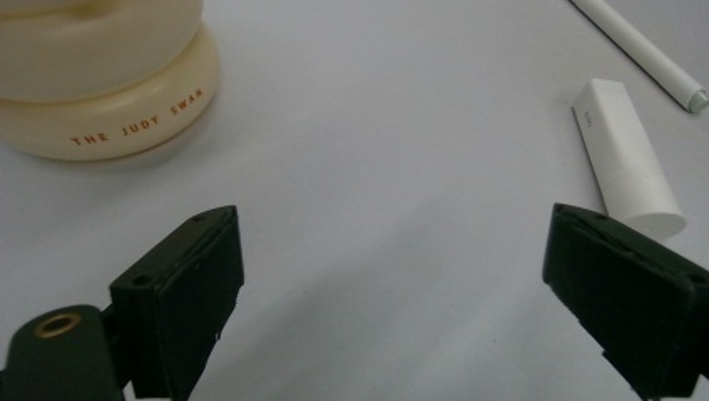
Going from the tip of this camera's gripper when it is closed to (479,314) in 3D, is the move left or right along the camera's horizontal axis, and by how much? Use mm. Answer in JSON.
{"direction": "right", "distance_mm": 38}

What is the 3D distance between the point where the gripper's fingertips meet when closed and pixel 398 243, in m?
0.042

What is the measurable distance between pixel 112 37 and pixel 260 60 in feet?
0.320

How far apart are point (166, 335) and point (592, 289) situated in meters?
0.085

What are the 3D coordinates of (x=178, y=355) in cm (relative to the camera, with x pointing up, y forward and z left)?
(-2.8, 6.5, 3.2)

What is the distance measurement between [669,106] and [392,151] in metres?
0.180

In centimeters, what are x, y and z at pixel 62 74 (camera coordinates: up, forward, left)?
(4.2, 12.0, 9.8)

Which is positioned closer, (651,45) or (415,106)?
(415,106)

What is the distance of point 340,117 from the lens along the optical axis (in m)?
0.190

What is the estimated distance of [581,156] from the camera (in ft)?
0.621

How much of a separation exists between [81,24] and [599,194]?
0.220m

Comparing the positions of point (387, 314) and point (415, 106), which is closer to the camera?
point (387, 314)

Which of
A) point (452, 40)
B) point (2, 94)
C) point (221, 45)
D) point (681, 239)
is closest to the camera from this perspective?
point (2, 94)

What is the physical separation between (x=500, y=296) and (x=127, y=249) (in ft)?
0.486

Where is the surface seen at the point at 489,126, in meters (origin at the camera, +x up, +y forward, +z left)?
(0.040, 0.195, -0.072)

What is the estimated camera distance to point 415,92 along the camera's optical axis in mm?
205

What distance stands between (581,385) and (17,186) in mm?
235

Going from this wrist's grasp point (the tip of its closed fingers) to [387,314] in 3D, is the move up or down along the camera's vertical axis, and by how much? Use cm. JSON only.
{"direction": "down", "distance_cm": 3.5}

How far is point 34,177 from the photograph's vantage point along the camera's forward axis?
15.5cm

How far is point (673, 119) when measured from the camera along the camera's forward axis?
21.2 centimetres

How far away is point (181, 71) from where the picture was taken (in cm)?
15.1

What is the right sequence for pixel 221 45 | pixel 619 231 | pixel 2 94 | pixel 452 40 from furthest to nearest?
1. pixel 452 40
2. pixel 221 45
3. pixel 2 94
4. pixel 619 231

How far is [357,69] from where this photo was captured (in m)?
0.212

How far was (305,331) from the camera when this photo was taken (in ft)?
0.428

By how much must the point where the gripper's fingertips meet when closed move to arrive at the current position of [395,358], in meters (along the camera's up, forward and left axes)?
(-0.048, 0.015, -0.005)

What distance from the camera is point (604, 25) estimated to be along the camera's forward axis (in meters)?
0.253

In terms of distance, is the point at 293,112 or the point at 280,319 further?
the point at 293,112
